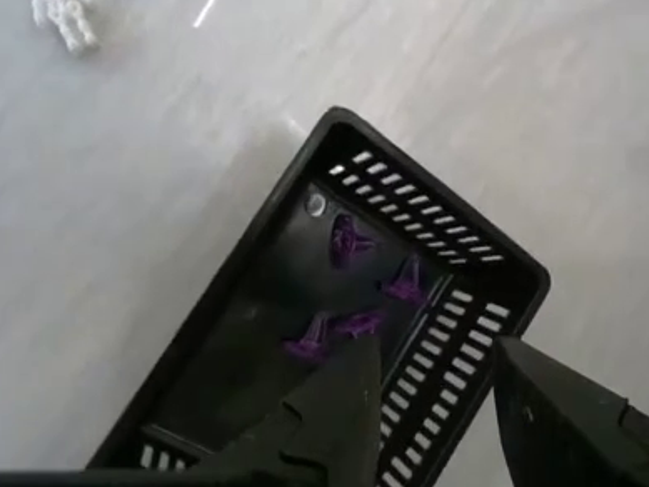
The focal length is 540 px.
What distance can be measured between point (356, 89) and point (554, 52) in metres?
0.107

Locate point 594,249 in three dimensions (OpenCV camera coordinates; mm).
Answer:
(146, 3, 277)

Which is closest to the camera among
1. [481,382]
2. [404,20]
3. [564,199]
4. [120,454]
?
[120,454]

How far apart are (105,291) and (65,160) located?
0.166ft

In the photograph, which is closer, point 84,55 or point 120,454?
point 120,454

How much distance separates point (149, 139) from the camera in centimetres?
21.9

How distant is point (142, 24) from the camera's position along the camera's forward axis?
0.215 metres

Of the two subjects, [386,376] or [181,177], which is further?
[386,376]

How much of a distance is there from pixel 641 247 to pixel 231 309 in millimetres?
225

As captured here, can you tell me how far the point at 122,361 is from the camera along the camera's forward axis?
0.730 ft

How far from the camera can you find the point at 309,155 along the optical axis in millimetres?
180

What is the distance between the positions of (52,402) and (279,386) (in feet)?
0.283

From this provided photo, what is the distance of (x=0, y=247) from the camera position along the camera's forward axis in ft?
0.688

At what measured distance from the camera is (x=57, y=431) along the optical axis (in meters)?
0.219

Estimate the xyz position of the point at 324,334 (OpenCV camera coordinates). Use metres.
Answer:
(0.001, 0.040, 0.238)

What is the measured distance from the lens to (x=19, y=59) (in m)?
0.207

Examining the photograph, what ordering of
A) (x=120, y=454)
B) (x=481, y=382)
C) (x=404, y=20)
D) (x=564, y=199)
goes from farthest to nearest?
(x=564, y=199) > (x=404, y=20) > (x=481, y=382) > (x=120, y=454)

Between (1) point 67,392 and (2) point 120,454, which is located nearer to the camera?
(2) point 120,454

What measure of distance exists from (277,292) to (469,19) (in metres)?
0.153

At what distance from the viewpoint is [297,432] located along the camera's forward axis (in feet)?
0.218

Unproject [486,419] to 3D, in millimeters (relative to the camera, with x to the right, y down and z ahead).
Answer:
(84, 91, 268)

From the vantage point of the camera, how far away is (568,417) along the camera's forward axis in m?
0.067

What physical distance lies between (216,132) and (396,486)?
159mm
